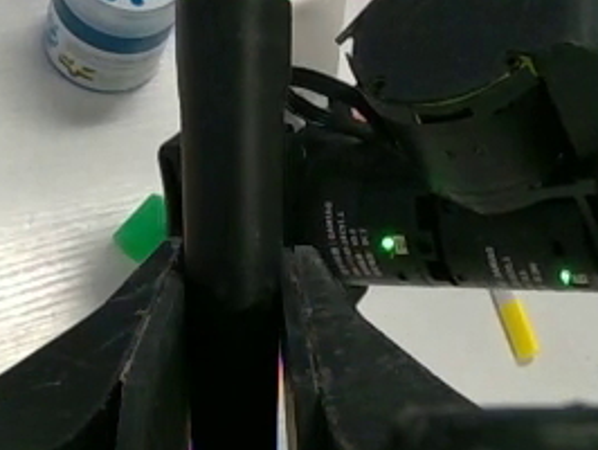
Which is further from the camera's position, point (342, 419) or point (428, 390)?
point (428, 390)

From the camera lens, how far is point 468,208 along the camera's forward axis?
0.281m

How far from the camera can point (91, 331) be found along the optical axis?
0.335 ft

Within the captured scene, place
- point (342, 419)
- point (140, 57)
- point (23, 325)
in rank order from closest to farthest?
point (342, 419) → point (23, 325) → point (140, 57)

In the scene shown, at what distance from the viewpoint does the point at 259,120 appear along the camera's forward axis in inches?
4.68

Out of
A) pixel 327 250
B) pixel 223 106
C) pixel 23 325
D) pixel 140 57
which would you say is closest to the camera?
pixel 223 106

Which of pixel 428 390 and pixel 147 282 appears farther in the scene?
pixel 147 282

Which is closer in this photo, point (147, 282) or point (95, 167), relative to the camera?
point (147, 282)

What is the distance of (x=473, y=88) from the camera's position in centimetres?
21.7

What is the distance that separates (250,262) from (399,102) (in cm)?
11.6

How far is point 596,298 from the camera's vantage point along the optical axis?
51.9 cm

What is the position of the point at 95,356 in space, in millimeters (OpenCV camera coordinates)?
(-22, 14, 95)

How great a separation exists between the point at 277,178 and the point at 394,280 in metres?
0.195

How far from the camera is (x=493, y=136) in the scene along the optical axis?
22.9cm

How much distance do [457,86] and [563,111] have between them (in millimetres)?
29

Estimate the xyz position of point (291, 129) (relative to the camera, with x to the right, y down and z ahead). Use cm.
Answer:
(-0.3, -3.5, 32.2)

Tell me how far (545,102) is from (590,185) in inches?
1.23

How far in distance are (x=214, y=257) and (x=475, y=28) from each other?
132 mm

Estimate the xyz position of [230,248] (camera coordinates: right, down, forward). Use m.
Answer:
(-0.009, 0.003, 0.121)

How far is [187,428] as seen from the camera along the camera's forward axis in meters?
0.091

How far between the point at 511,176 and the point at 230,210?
140 mm

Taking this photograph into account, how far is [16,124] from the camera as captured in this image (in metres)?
0.432

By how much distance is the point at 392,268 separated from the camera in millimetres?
308
